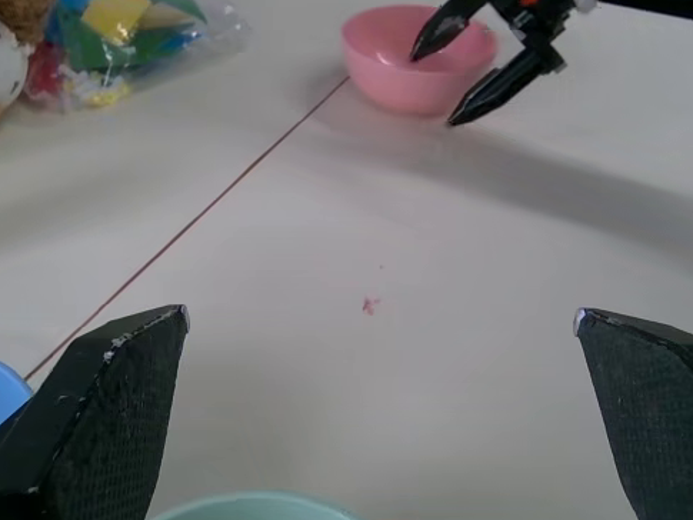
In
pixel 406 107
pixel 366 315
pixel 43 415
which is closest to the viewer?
pixel 43 415

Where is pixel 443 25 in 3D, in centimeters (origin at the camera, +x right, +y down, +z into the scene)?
(7.1, -17.2, 42.1)

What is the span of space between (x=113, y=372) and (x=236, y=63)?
459 millimetres

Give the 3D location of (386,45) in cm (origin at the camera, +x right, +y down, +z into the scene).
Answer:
(3.3, -17.7, 47.3)

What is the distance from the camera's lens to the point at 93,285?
304 mm

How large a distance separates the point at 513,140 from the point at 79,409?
413 millimetres

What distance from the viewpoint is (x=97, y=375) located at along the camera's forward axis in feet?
0.22

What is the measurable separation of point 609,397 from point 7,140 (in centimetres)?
42.0

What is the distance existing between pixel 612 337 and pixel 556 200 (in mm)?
312

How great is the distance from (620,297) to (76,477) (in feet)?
1.05

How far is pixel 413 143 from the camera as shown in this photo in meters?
0.42

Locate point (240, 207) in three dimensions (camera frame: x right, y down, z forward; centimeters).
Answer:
(-6.7, -3.3, 35.8)

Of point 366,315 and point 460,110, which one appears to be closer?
point 366,315

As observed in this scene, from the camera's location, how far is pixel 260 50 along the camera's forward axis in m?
0.51

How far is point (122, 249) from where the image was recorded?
324 millimetres

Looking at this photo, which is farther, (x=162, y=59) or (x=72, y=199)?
(x=162, y=59)

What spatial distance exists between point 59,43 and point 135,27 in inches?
2.30

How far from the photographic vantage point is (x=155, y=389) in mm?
83

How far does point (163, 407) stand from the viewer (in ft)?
0.28

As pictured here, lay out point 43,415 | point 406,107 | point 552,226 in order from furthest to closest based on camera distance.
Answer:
point 406,107
point 552,226
point 43,415

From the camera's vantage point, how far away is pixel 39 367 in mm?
263

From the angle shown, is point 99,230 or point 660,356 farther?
point 99,230

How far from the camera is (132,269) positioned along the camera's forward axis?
1.029 ft
